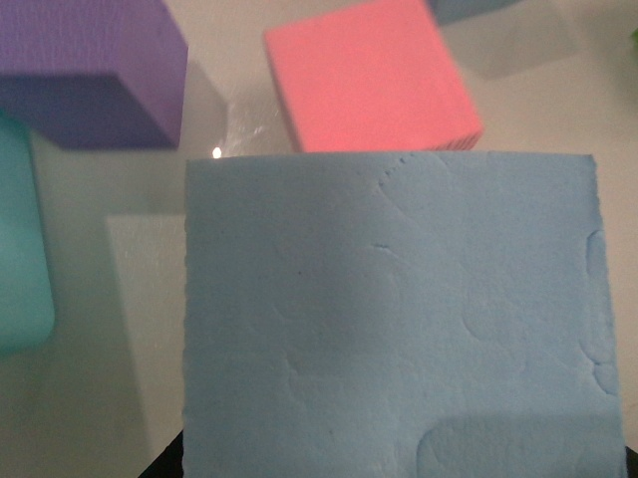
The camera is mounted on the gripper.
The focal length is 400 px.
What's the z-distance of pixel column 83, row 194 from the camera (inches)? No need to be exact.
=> Around 8 inches
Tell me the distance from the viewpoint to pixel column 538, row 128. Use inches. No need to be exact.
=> Around 8 inches
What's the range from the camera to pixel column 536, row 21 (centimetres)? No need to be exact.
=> Around 21 centimetres
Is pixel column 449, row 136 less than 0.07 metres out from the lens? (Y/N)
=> N
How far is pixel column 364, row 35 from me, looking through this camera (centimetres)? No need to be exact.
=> Around 14 centimetres
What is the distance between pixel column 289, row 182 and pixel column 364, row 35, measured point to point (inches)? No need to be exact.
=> Around 4 inches
